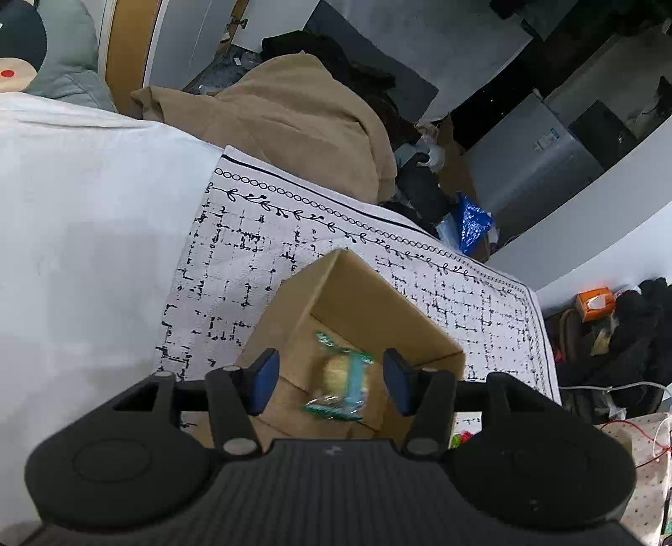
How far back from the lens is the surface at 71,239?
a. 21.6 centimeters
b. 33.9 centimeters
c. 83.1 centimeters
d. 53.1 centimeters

a.

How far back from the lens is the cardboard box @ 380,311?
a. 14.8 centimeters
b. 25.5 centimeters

b.

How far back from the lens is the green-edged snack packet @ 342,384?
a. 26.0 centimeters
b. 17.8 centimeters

a.

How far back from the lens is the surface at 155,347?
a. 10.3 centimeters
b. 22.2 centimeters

b.

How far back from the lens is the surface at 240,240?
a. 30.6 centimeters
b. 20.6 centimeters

a.

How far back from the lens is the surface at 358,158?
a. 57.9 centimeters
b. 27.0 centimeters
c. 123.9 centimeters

a.

